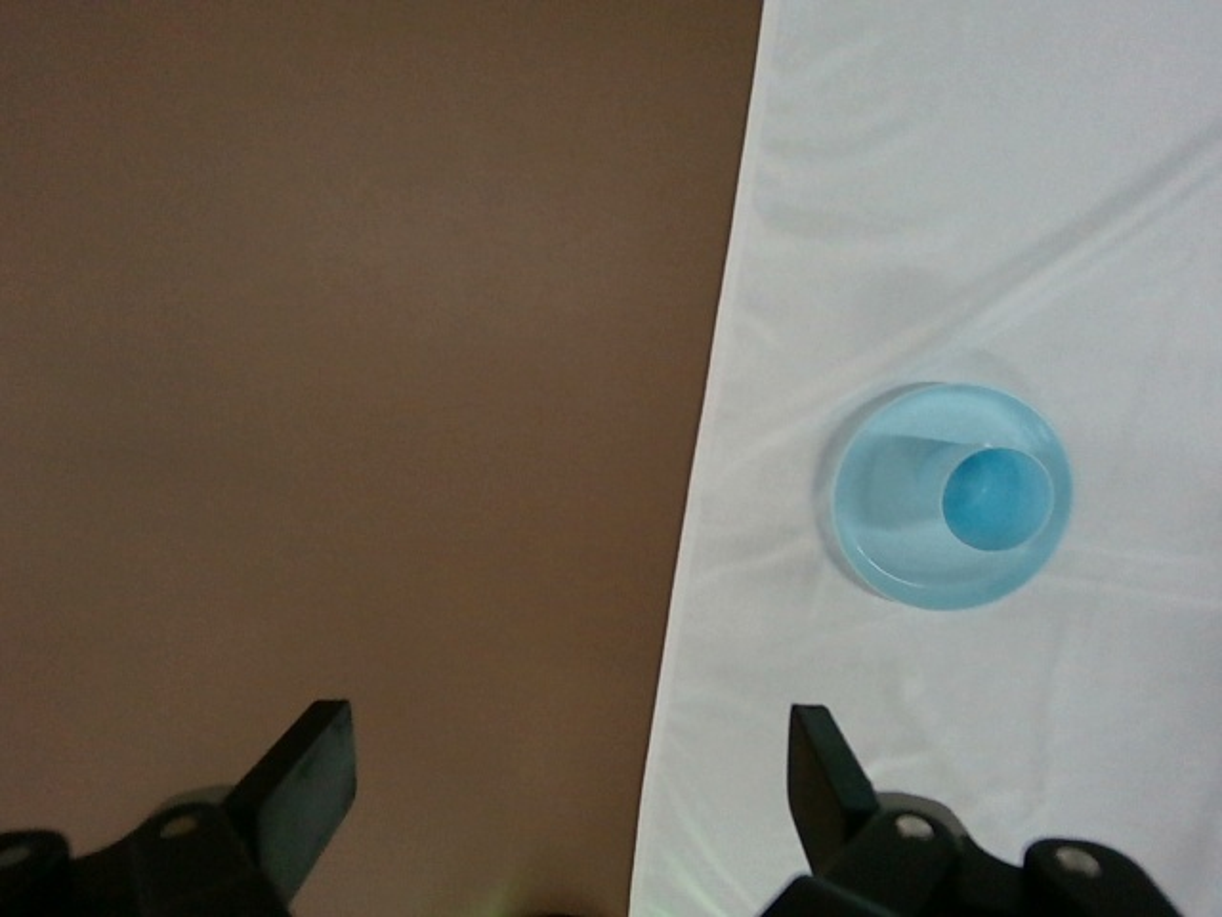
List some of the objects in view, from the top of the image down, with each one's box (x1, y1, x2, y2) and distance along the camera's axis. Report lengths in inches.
- white cloth: [630, 0, 1222, 917], 21.8 in
- blue plastic cup: [863, 436, 1054, 552], 22.3 in

